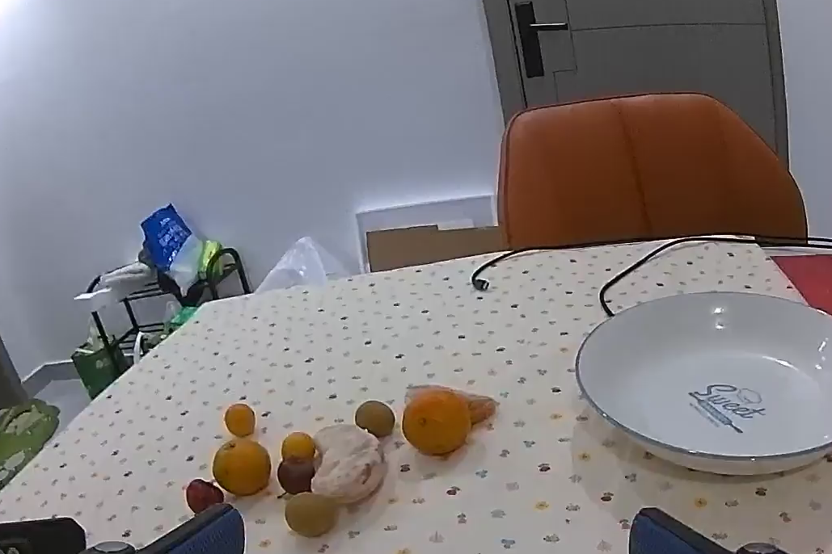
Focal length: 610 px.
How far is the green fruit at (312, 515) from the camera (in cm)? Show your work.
Physical span ≈ 3.1 cm
Opposite edges: (284, 511), (337, 519)
Apparent span = √((337 - 284)² + (519 - 511)²) = 54 px
Distance from the camera = focal length · physical span / apparent span = 610 · 3.1 / 54 = 35.0 cm
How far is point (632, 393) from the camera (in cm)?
39.0
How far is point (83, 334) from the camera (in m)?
2.409
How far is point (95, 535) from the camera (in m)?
0.368
